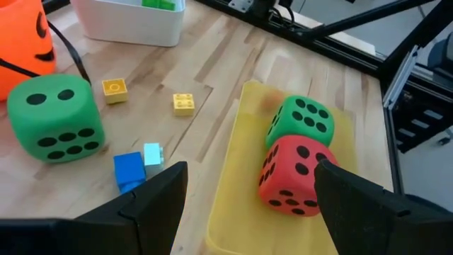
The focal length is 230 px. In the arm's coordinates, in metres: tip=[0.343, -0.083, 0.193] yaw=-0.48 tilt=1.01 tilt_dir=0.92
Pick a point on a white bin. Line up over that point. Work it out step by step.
White bin: at (117, 20)
Spot straight below the gripper: (194, 246)
Gap right in the picture ≈ -0.175 m
Gap up in the picture ≈ 0.352 m
Picture right, in the arm's axes = (cos(yaw), sin(yaw)) = (cos(-0.48), sin(-0.48)) = (0.887, -0.462)
Picture up, in the arm's axes = (-sin(yaw), cos(yaw)) = (0.462, 0.887)
Move = gap right * picture right + gap up * picture up = -0.175 * (0.887, -0.462) + 0.352 * (0.462, 0.887) = (0.007, 0.393) m
Target = tip + move = (0.343, -0.083) + (0.007, 0.393) = (0.350, 0.310) m
Length of the move = sqrt(0.007^2 + 0.393^2) = 0.393 m
Already lined up (within 0.02 m)? 0.393 >= 0.02, so no
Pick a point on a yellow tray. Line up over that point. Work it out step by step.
Yellow tray: at (250, 230)
Spot straight below the gripper: (194, 246)
Gap right in the picture ≈ 0.072 m
Gap up in the picture ≈ 0.022 m
Picture right, in the arm's axes = (cos(yaw), sin(yaw)) = (cos(-0.48), sin(-0.48)) = (0.887, -0.462)
Picture up, in the arm's axes = (-sin(yaw), cos(yaw)) = (0.462, 0.887)
Move = gap right * picture right + gap up * picture up = 0.072 * (0.887, -0.462) + 0.022 * (0.462, 0.887) = (0.074, -0.014) m
Target = tip + move = (0.343, -0.083) + (0.074, -0.014) = (0.417, -0.097) m
Length of the move = sqrt(0.074^2 + (-0.014)^2) = 0.075 m
Already lined up (within 0.02 m)? 0.075 >= 0.02, so no
